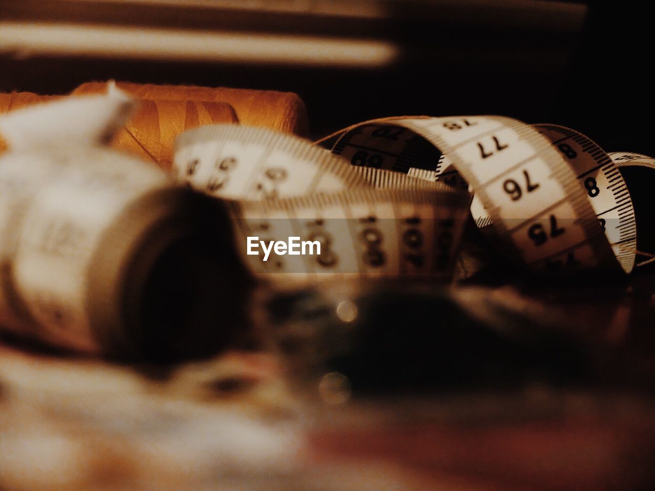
What is the depth value of the tape measure at (462, 155)?

15.6 cm

